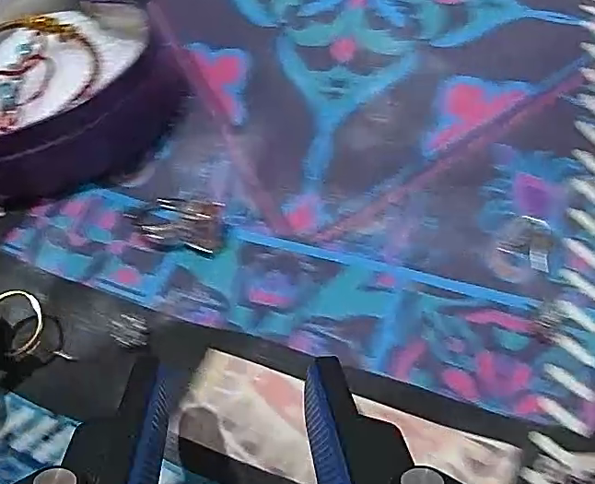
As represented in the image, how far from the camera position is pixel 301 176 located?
18.4cm

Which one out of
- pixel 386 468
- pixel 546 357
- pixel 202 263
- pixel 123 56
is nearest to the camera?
pixel 386 468

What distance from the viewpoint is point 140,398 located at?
9.9cm

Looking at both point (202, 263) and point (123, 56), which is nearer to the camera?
point (202, 263)

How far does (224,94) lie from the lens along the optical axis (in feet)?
0.656

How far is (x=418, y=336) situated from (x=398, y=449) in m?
0.065

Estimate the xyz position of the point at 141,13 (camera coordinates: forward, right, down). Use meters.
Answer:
(0.185, -0.054, -0.081)

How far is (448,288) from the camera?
0.529 ft

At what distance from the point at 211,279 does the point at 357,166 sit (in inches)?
2.30

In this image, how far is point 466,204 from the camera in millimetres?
171

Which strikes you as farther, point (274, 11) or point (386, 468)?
point (274, 11)

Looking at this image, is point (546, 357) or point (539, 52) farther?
point (539, 52)

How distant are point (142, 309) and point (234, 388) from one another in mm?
38

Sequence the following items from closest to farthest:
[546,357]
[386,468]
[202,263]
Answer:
[386,468]
[546,357]
[202,263]

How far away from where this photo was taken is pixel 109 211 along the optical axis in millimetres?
186

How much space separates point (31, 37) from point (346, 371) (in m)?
0.172

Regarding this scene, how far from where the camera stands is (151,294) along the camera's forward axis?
0.166 metres

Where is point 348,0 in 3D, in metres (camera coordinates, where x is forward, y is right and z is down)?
(0.196, 0.020, -0.088)

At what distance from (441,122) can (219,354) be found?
0.100m

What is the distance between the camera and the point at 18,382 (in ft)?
0.498

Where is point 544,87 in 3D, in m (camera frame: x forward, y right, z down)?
(0.173, 0.084, -0.051)

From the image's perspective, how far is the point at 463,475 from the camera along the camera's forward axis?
13.2cm

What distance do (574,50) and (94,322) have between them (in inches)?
7.18
